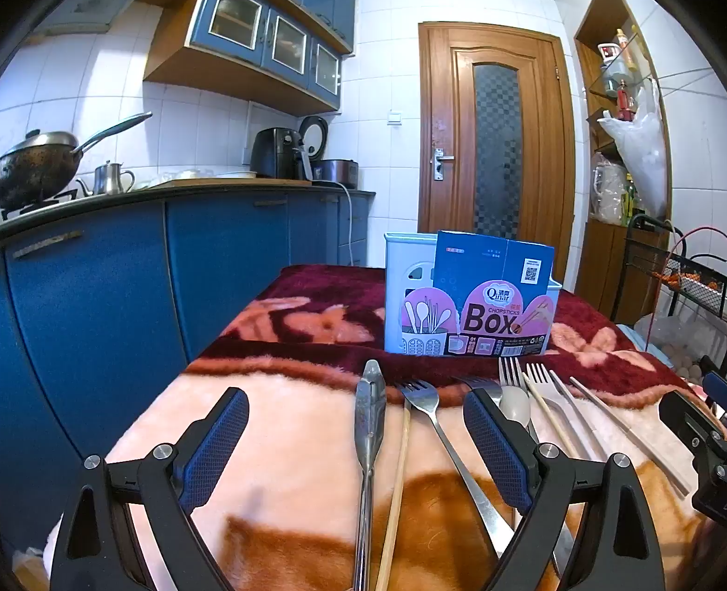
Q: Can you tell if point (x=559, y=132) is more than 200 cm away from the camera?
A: No.
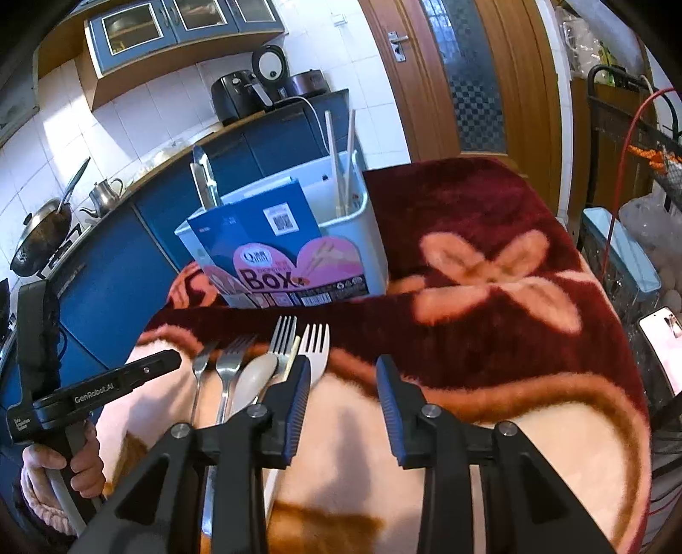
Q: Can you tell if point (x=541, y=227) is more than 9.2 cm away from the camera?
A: Yes.
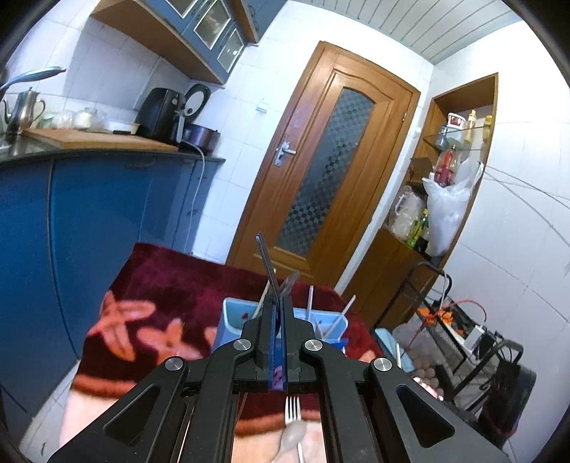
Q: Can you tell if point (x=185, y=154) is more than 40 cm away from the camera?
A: Yes.
